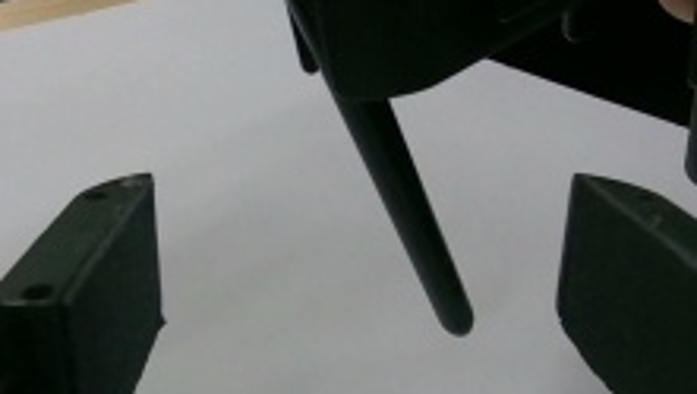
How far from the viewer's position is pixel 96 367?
0.248 feet

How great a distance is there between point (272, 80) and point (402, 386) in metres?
0.243

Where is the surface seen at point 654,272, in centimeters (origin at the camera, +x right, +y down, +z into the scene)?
(3.7, 0.9, 8.5)

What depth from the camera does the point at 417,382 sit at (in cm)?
24.3

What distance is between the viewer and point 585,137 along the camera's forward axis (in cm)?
44.3

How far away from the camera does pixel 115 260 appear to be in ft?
0.267

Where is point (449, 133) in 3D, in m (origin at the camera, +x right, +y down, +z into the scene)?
(0.059, -0.038, 0.411)

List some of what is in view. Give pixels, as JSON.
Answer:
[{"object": "makeup brush", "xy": [411, 212]}]

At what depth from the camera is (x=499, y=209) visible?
1.151ft

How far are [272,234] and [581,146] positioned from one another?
0.740 feet

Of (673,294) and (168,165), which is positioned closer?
(673,294)

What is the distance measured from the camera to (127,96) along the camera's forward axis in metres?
0.377

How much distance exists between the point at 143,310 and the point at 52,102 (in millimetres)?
299

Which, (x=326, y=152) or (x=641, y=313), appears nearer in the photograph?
(x=641, y=313)

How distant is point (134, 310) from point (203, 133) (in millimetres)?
277

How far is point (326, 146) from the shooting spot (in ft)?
1.219

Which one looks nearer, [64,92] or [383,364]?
[383,364]

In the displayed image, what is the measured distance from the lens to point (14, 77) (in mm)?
372
